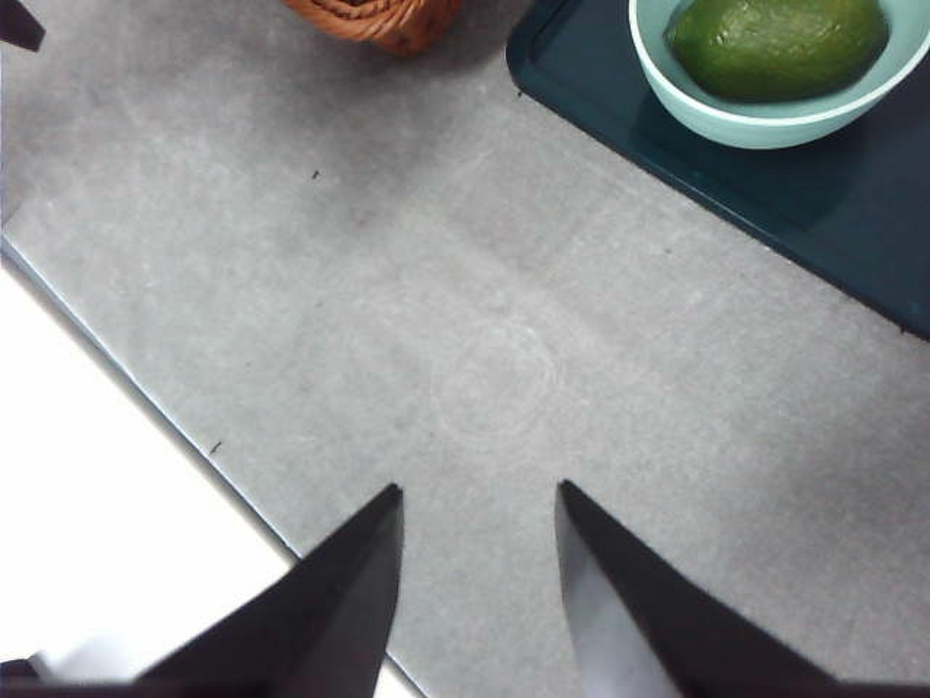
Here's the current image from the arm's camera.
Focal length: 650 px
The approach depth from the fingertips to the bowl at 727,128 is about 181 mm.
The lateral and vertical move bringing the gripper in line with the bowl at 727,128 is 103 mm to the right and 58 mm up.
